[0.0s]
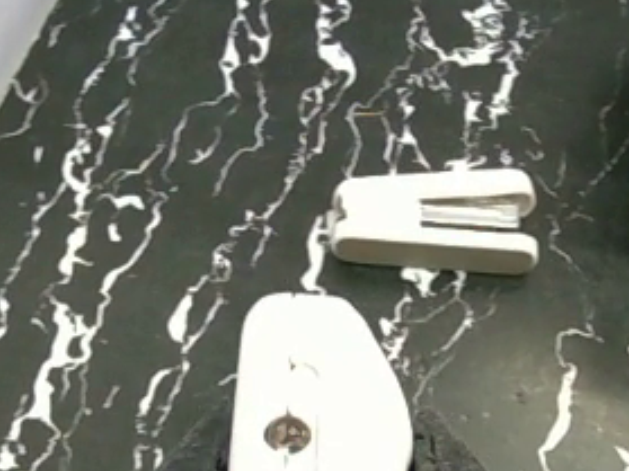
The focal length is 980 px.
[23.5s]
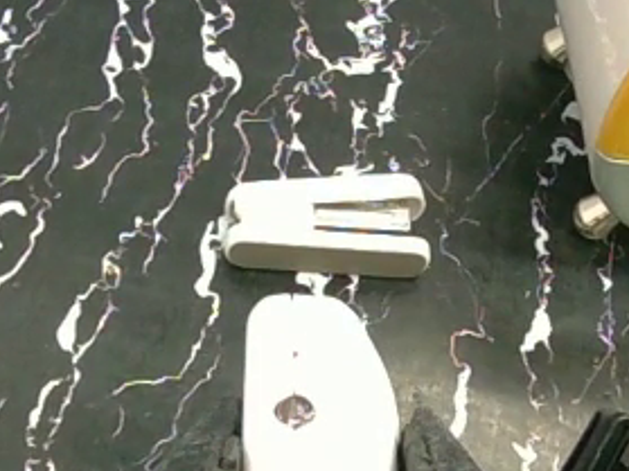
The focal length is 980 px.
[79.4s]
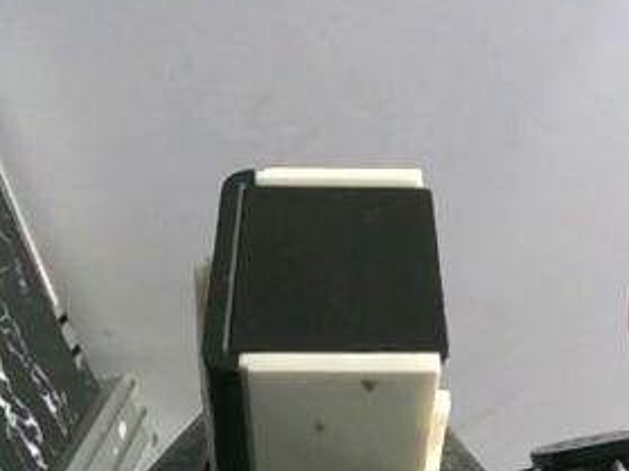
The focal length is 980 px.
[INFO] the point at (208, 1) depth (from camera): 29.4 inches
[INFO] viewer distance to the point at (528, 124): 29.8 inches
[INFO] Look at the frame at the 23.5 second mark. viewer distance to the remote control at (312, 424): 4.6 inches
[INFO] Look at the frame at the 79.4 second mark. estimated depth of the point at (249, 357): 3.5 inches
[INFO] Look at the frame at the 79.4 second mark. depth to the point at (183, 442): 5.0 inches
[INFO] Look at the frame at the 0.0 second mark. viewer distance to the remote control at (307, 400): 4.5 inches
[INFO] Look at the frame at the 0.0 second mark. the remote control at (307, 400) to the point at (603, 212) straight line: 17.6 inches
